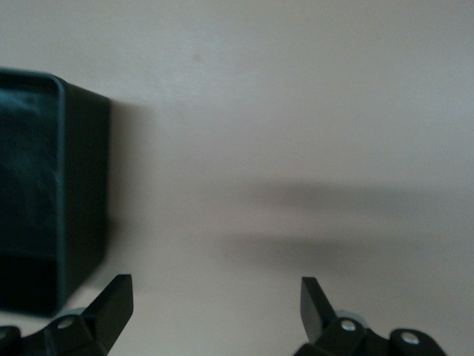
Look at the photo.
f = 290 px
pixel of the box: (44, 186)
